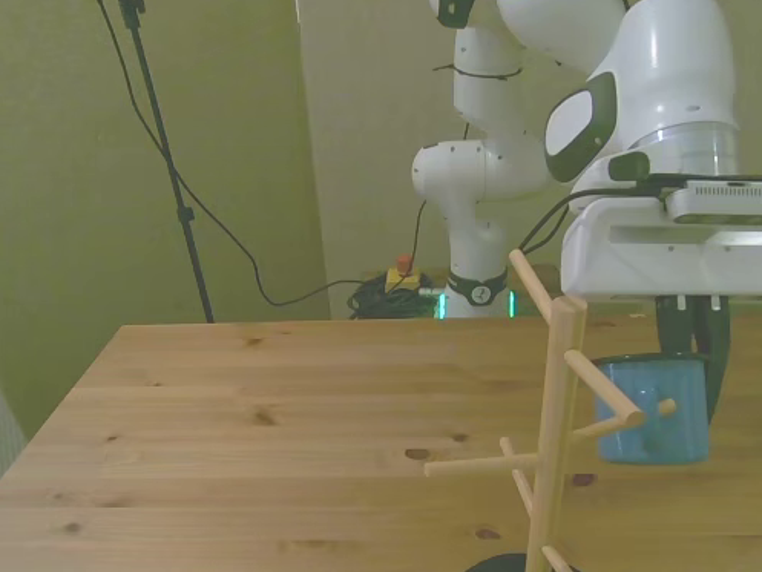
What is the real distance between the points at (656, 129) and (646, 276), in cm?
11.6
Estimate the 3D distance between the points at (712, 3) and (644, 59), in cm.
6.6
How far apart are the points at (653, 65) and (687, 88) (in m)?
0.034
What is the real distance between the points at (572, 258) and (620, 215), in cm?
5.3
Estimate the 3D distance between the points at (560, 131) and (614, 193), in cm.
13.6
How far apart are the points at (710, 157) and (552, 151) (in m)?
0.160
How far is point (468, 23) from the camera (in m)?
0.831
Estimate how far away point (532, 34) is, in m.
0.680
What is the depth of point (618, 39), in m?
0.521
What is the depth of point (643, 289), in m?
0.491
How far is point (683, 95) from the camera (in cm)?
46.5
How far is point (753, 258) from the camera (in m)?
0.466
